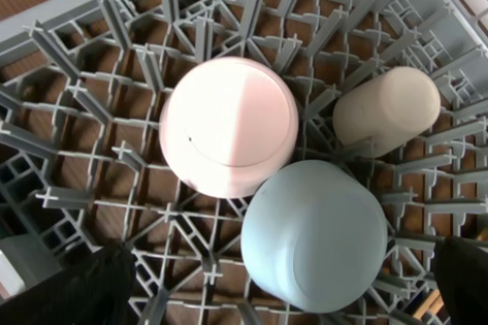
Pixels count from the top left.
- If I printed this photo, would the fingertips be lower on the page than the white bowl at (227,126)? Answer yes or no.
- Yes.
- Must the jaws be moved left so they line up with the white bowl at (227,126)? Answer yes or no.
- Yes.
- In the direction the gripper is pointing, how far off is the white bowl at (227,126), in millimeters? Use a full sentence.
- The gripper's remaining advance to be level with the white bowl at (227,126) is 156 mm.
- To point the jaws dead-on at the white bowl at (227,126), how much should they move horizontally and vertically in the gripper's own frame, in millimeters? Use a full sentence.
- The sideways and vertical offset from the gripper's axis to the white bowl at (227,126) is 38 mm to the left and 28 mm down.
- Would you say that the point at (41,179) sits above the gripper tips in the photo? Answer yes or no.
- Yes.
